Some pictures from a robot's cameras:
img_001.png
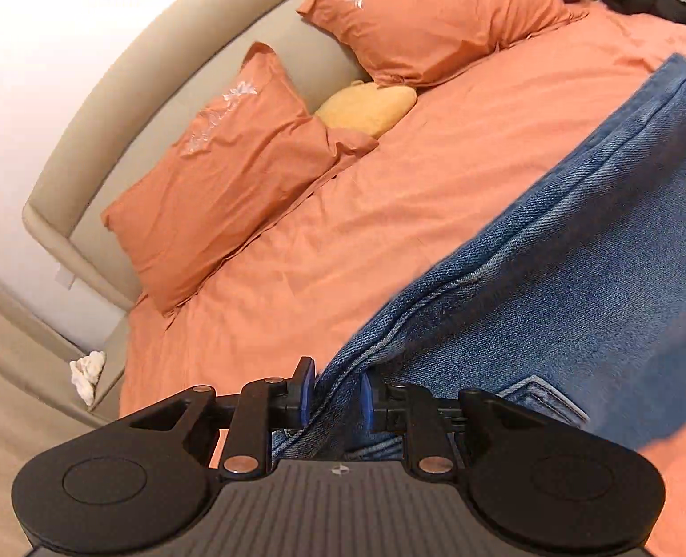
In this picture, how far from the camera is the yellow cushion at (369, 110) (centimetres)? 66.7 cm.
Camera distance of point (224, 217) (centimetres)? 68.1 cm.
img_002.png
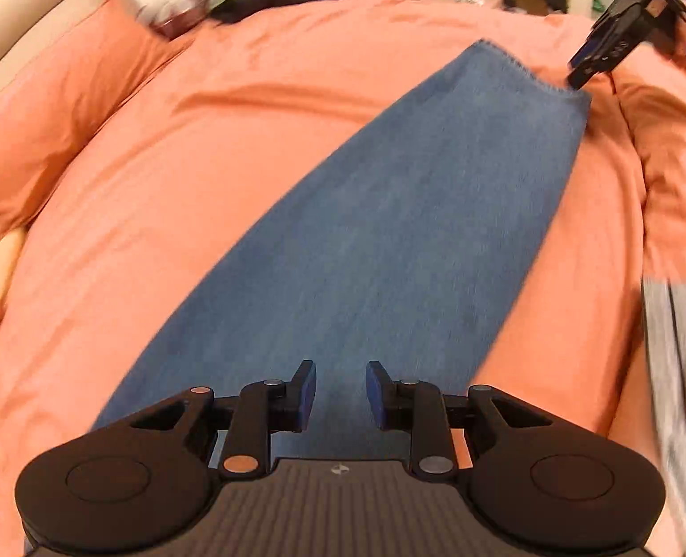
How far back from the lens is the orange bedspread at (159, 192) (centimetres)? 38.6 cm.
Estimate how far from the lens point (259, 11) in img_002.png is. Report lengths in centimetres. 64.7 cm.
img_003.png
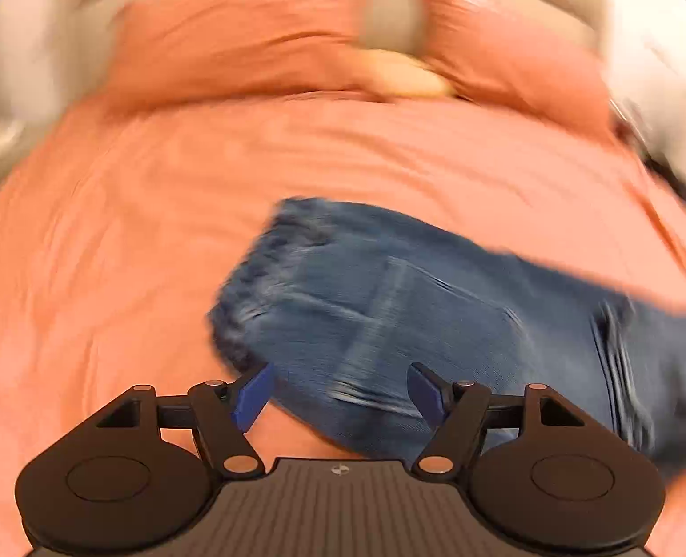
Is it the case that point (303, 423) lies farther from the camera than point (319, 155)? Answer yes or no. No.
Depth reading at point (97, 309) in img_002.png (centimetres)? 33.0 cm.
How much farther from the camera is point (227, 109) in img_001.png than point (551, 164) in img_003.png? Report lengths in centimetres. 11.0 cm.
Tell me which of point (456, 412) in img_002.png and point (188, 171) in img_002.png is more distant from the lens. Point (188, 171) in img_002.png.
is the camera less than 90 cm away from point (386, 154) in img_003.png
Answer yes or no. Yes.
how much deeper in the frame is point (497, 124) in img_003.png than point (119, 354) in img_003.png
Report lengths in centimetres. 40.6 cm.
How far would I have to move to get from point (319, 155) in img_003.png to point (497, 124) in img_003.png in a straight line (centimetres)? 45.2 cm.
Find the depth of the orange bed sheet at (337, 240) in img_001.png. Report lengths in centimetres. 53.3 cm.
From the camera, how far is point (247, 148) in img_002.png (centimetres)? 37.8 cm.
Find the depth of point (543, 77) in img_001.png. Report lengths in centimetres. 45.8 cm.
